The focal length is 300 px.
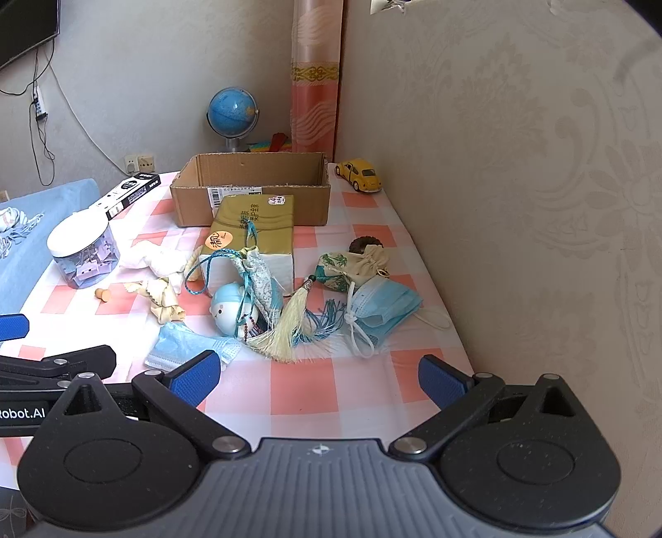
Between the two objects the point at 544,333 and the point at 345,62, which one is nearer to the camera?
the point at 544,333

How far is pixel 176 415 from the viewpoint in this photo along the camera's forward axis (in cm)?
6.4

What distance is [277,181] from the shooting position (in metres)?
0.520

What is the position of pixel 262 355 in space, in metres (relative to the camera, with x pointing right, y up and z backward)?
(-0.053, -0.066, -0.278)

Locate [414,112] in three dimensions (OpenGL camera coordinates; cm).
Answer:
(14.2, 25.7, -39.8)

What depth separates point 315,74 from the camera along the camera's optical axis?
0.806m

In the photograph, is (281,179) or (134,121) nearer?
(281,179)

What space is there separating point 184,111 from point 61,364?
143.3 centimetres

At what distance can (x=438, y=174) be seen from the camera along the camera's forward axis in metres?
0.351

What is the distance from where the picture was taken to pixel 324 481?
47mm

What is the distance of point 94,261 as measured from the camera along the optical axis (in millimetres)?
327

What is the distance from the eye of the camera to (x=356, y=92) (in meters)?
0.695

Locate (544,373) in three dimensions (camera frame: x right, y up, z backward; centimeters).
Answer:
(17.7, -7.0, -18.8)

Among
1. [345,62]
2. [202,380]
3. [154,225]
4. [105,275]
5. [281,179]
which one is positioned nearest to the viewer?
[202,380]

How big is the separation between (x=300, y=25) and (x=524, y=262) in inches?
36.23

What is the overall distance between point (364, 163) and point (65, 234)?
1.677ft

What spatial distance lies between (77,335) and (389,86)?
622 mm

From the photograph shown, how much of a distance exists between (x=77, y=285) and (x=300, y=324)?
0.315 m

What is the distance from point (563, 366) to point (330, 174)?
0.533 metres

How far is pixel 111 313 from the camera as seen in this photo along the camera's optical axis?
0.989 ft

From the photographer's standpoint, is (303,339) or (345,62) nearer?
(303,339)

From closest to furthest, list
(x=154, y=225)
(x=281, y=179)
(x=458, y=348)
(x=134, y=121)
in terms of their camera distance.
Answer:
(x=458, y=348) → (x=154, y=225) → (x=281, y=179) → (x=134, y=121)

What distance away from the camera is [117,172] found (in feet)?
4.189
